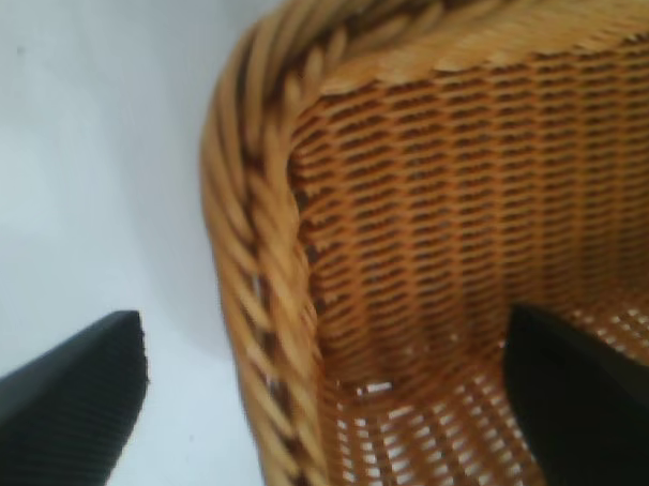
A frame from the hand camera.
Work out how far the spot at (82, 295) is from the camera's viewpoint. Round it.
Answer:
Approximately 18 centimeters.
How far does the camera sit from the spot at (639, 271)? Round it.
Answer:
Approximately 27 centimeters.
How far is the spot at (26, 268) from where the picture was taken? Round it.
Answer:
Approximately 18 centimeters.
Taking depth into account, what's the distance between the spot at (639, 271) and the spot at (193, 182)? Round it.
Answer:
Approximately 22 centimeters.
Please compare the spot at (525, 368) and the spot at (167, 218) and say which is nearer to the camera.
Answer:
The spot at (525, 368).
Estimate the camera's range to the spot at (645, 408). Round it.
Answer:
Approximately 8 centimeters.
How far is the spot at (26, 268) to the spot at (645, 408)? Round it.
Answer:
Approximately 17 centimeters.
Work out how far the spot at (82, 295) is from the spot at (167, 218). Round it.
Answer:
Approximately 4 centimeters.
